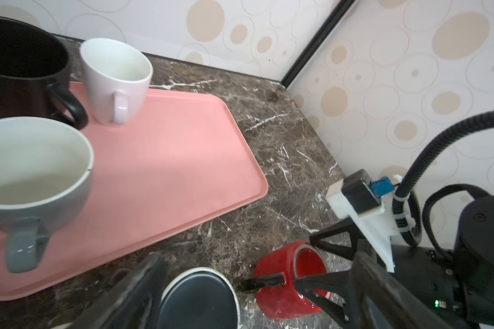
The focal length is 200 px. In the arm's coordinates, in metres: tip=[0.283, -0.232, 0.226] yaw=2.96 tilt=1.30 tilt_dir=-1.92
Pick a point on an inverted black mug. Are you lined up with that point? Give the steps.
Inverted black mug: pixel (200, 297)
Where the gripper would land if it went straight down: (181, 307)
Error right in the picture ≈ 0.015 m
Error up in the picture ≈ 0.008 m
Picture right, in the arm's axes = (cos(yaw), sin(yaw)) = (cos(2.96), sin(2.96)) = (-0.984, 0.181)
Picture up, in the arm's axes = (-sin(yaw), cos(yaw)) = (-0.181, -0.984)
Move = error right · picture right + error up · picture up = 0.015 · (-0.984, 0.181) + 0.008 · (-0.181, -0.984) = (-0.016, -0.005) m
New position = tip + move = (0.283, -0.232) + (-0.016, -0.005) = (0.267, -0.237) m
Distance to move = √((-0.016)² + (-0.005)²) = 0.017 m
Lined up (within 0.02 m)? 0.017 < 0.02, so yes
